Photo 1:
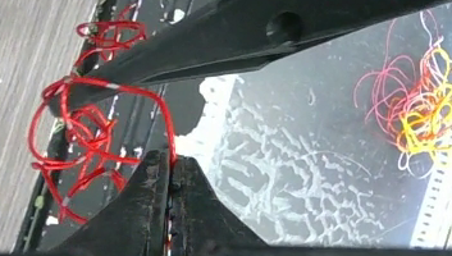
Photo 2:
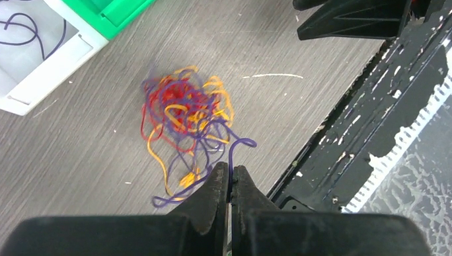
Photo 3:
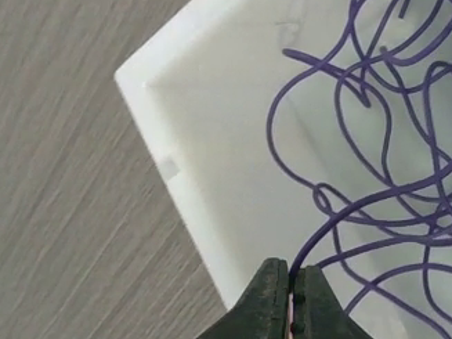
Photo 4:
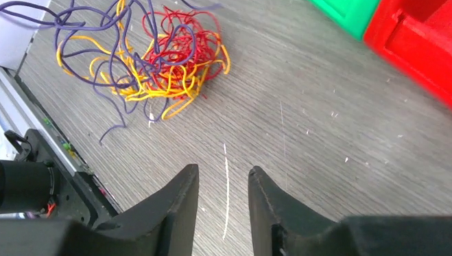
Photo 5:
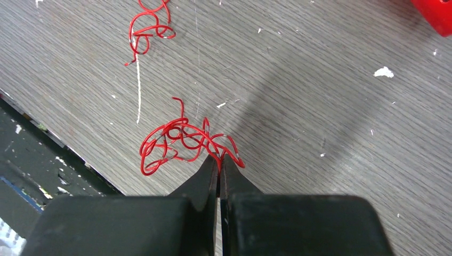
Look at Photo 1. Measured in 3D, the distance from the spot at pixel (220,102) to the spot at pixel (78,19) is 14.4 cm.
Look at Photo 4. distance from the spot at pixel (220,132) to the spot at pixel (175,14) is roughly 13.4 cm
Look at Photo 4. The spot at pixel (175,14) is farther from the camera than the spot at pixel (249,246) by 7.1 cm.
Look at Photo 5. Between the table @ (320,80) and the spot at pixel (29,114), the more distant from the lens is the spot at pixel (29,114).
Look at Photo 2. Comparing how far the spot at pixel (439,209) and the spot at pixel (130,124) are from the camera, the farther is the spot at pixel (439,209).
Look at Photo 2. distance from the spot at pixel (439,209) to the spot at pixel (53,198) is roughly 57.8 cm
